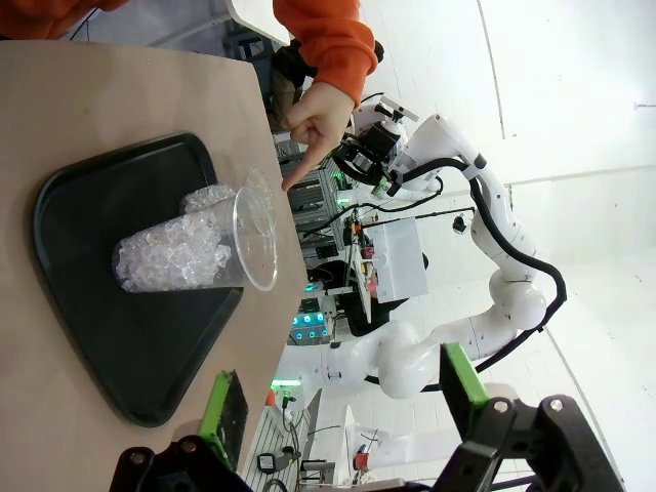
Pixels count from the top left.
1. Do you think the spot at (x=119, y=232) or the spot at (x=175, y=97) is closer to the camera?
the spot at (x=119, y=232)
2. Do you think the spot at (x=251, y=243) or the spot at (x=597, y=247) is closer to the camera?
the spot at (x=251, y=243)
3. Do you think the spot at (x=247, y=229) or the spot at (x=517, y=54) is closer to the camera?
the spot at (x=247, y=229)
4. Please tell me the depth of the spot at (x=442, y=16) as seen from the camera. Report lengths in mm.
3131mm
